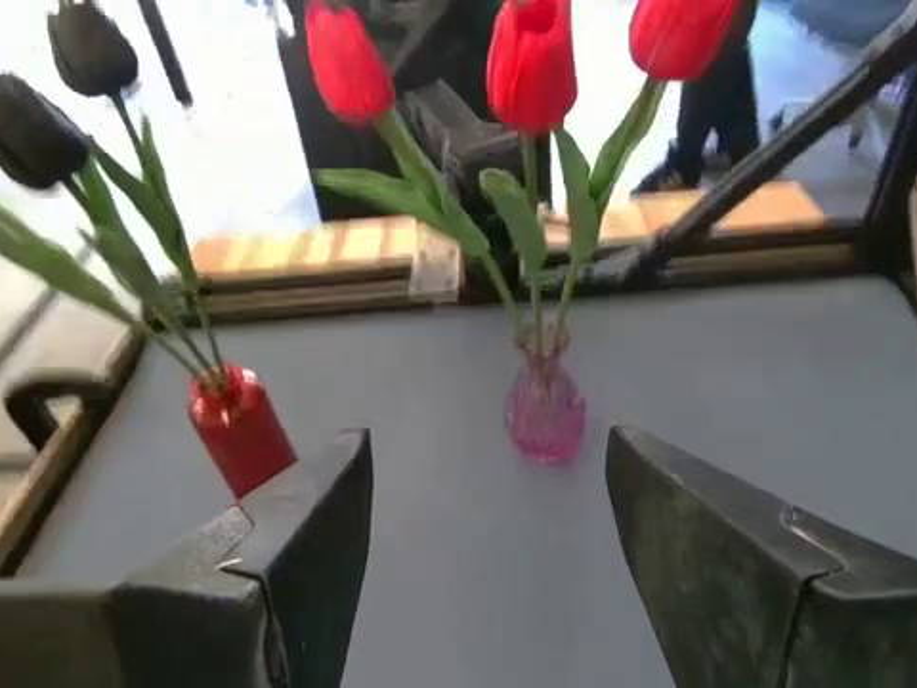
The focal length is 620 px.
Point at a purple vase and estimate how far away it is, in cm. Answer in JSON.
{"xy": [547, 404], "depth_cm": 42.8}
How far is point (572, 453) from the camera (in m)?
0.466
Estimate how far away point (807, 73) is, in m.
2.963
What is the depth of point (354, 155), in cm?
174.3
